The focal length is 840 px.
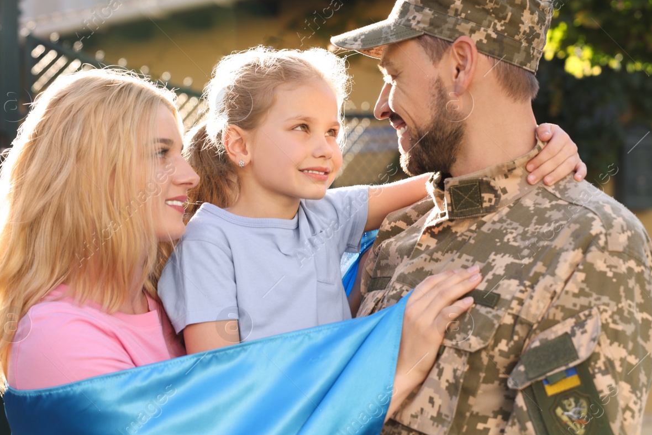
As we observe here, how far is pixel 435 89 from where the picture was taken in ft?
7.08

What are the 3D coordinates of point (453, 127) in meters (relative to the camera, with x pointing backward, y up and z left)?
(-2.16, 0.23, -0.33)

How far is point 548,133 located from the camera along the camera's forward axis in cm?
216

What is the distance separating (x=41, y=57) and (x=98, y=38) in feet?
20.4

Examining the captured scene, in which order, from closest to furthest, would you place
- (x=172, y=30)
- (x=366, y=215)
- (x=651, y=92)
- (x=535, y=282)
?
(x=535, y=282) → (x=366, y=215) → (x=651, y=92) → (x=172, y=30)

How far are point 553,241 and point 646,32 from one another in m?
2.36

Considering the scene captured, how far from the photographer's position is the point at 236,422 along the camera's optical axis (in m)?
1.94

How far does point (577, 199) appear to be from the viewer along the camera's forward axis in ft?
6.50

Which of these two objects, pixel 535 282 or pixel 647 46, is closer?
pixel 535 282

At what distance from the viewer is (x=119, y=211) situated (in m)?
2.18

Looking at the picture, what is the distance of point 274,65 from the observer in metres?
2.38

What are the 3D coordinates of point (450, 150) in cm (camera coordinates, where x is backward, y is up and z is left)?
(-218, 17, -33)

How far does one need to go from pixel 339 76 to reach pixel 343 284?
63 cm

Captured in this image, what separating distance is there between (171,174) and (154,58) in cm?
766

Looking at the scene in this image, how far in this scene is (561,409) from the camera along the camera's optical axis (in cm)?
169

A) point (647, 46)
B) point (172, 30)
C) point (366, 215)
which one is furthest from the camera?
point (172, 30)

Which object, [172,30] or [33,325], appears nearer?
[33,325]

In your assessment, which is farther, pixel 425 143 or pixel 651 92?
pixel 651 92

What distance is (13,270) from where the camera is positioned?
2122 mm

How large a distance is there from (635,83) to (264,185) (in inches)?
159

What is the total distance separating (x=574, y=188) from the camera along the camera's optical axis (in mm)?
2043

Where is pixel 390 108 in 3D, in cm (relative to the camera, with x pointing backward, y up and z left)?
(-224, 29, -17)

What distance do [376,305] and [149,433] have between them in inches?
26.3
